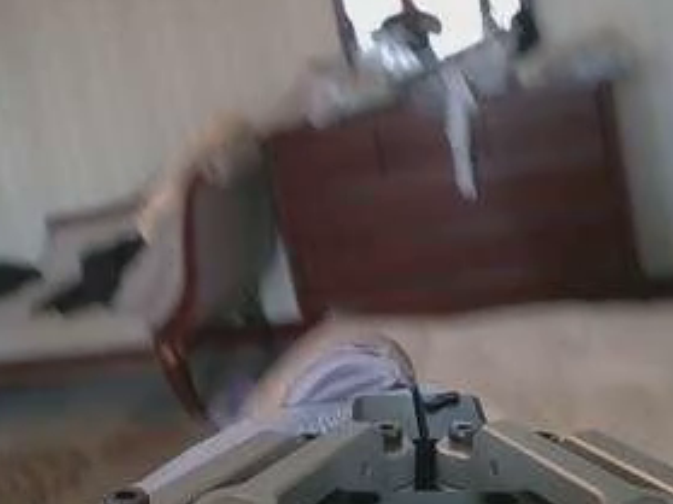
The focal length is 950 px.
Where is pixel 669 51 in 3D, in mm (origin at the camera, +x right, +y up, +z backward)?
(1165, 703, -3230)

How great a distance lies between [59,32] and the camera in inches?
152.03

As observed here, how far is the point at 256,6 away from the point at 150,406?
1549mm

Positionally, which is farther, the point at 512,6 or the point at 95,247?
the point at 95,247

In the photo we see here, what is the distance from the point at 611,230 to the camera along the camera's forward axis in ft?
9.712

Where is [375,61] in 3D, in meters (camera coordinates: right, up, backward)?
(0.136, 0.672, -3.276)

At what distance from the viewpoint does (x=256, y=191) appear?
11.350ft

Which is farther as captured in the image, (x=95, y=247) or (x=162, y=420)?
(x=95, y=247)

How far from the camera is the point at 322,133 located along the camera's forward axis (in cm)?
314.5

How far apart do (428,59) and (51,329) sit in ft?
5.254

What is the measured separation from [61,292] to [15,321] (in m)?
0.189

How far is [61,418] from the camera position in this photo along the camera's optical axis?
138.82 inches

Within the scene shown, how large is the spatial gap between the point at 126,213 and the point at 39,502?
1.355m

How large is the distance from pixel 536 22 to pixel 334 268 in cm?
113.3

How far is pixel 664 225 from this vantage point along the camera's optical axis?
11.136 feet

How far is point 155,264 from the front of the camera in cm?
320.9

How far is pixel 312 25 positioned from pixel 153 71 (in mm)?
701

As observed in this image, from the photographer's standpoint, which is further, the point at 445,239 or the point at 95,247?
the point at 95,247

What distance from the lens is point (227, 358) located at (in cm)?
377.8

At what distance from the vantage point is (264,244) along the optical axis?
3648mm

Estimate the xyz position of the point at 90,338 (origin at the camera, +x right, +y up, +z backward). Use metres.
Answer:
(-0.842, -0.293, -3.287)
